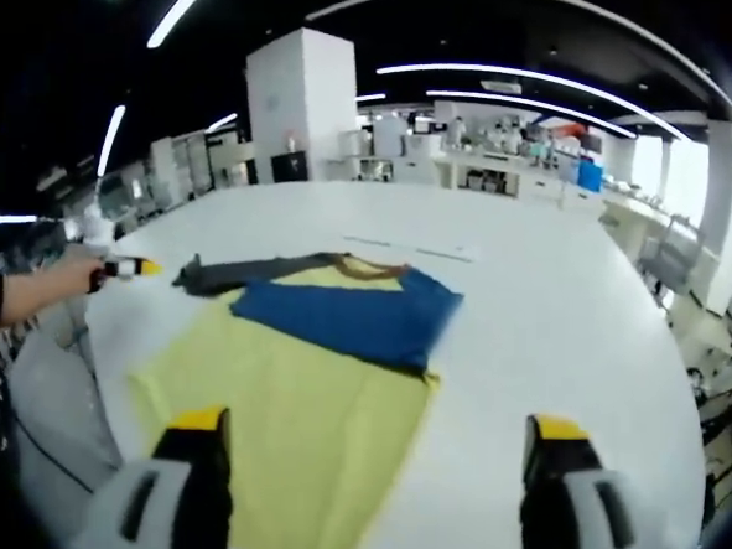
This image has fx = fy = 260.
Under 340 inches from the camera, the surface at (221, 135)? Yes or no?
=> Yes.
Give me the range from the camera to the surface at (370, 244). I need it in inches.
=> 21.0 inches.
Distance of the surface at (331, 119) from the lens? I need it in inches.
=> 109.5 inches.
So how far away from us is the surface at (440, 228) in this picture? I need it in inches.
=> 23.5 inches.
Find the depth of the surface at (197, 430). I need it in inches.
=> 2.7 inches.
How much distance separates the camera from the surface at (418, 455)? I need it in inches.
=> 6.6 inches.
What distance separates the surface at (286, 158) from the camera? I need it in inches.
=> 99.5 inches.
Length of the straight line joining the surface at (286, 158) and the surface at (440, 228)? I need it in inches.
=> 97.5 inches.
